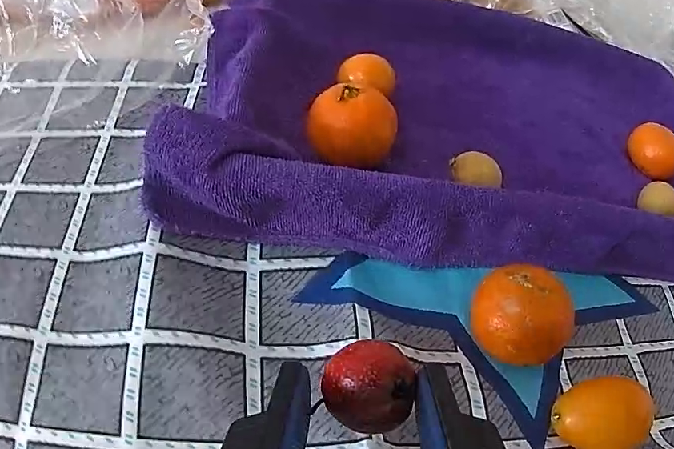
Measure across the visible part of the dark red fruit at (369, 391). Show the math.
Actual span ≈ 2.5 cm
Edge pixels: (369, 339), (369, 433)
Span in pixels = 433 − 339 = 94 px
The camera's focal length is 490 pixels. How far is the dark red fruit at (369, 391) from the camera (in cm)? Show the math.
Distance = focal length × actual span ÷ span in pixels = 490 × 2.5 ÷ 94 = 13.0 cm
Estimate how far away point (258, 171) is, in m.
0.177
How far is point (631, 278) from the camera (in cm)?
23.0
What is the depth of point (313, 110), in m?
0.219
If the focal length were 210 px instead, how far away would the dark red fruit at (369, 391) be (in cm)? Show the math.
Distance = focal length × actual span ÷ span in pixels = 210 × 2.5 ÷ 94 = 5.6 cm
